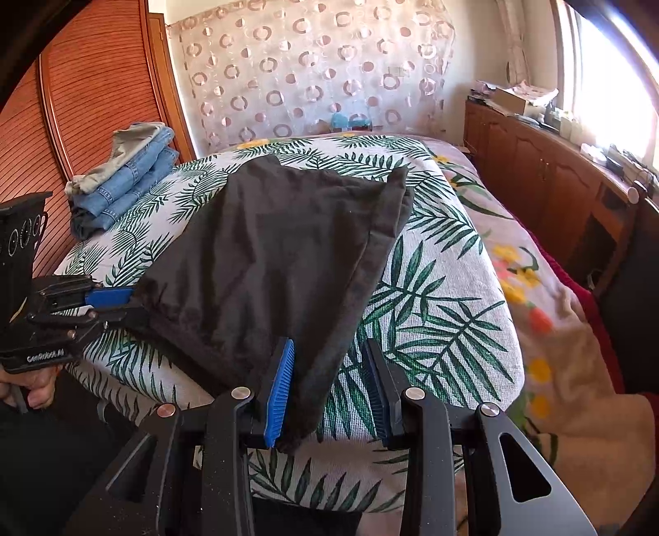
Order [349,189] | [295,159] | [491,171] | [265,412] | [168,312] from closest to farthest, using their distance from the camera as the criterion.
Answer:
[265,412] → [168,312] → [349,189] → [295,159] → [491,171]

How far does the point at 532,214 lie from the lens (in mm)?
1050

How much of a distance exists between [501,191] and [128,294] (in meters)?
1.83

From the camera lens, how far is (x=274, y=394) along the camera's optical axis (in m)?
0.08

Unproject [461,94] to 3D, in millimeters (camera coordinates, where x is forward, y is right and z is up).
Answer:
(1460, 1084, 1526)

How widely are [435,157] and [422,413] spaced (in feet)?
4.16

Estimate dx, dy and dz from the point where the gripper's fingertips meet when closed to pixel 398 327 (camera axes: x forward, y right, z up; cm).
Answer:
(2.1, 4.1, 1.0)

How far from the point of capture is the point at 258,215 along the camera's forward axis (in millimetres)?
248

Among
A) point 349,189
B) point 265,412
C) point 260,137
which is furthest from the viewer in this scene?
point 260,137

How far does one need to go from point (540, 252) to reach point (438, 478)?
78.4 centimetres

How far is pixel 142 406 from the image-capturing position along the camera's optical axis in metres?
0.14

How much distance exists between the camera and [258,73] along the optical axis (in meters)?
1.51

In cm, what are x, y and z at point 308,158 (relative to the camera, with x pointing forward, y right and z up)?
(39.4, -3.2, 20.8)

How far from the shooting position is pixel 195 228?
0.24 meters

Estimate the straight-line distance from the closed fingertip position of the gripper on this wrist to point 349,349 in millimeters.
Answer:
19

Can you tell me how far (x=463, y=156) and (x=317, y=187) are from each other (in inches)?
47.94

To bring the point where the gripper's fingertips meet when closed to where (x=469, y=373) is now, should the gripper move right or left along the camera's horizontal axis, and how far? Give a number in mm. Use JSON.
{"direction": "right", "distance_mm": 77}

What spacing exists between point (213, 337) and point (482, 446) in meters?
0.16

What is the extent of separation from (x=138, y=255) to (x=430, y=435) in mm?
334

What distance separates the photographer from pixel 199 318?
165 mm

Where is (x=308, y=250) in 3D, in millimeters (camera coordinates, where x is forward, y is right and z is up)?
(209, -16, 26)

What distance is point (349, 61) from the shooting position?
1430 mm

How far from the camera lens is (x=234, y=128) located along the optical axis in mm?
1870

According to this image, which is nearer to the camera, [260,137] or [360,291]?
[360,291]

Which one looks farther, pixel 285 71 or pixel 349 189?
pixel 285 71

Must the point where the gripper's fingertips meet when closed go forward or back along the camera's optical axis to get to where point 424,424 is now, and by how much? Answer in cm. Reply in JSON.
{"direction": "back", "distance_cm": 6.7}

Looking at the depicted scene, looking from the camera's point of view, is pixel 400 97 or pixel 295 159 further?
pixel 400 97
